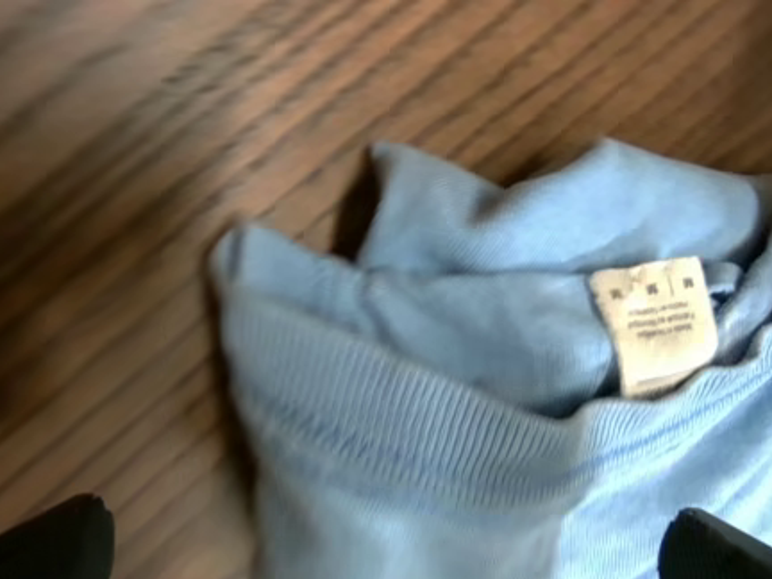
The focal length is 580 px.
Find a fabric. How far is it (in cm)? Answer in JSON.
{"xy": [474, 485], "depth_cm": 11.6}
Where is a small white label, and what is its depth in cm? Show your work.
Location: (653, 301)
Opposite edges: (643, 266), (674, 387)
Size in pixels = sqrt((674 - 643)^2 + (387 - 266)^2) = 125 px
Actual size ≈ 2.7 cm
Depth = focal length * actual size / size in pixels = 580 * 2.7 / 125 = 12.5 cm
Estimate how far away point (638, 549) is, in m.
0.14
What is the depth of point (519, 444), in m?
0.11
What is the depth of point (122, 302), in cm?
11.5
